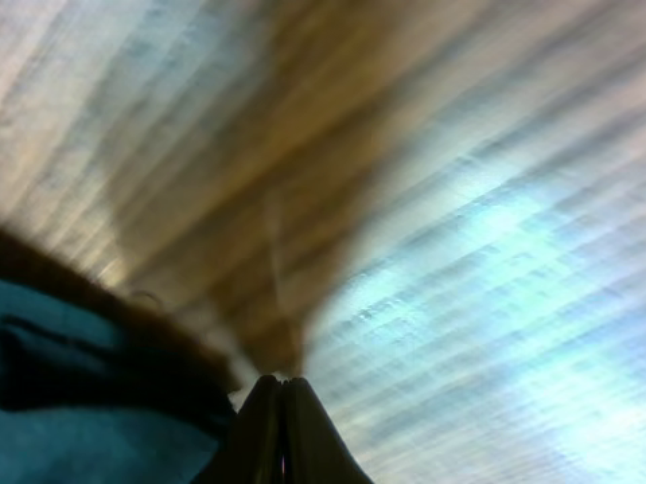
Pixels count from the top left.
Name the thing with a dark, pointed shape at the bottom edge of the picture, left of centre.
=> the gripper's fingertips
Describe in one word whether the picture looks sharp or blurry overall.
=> Blurry
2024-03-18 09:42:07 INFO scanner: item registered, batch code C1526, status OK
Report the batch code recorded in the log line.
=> C1526
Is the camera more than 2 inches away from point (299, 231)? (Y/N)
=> Y
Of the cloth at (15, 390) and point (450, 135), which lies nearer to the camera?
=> point (450, 135)
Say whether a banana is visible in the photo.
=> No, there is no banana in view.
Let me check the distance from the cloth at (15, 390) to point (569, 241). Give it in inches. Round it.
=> 5 inches
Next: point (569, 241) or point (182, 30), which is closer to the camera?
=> point (182, 30)
